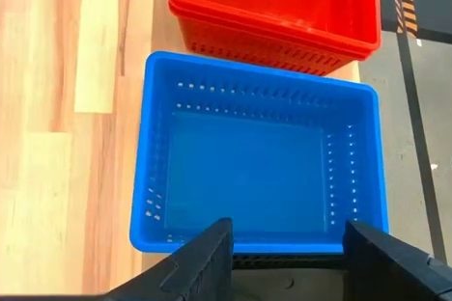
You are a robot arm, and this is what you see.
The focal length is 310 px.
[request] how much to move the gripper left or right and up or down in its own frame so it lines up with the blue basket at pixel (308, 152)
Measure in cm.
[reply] Right by 2.9 centimeters, then down by 2.2 centimeters.
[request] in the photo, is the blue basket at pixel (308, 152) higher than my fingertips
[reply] Yes.
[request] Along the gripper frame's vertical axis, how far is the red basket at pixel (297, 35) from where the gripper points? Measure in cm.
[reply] Up by 7.3 centimeters.
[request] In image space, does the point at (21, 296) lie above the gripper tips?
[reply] No.
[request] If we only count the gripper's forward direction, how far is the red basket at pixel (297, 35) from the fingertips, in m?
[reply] About 0.168 meters.
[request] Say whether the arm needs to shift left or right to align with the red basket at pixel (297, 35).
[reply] Right.
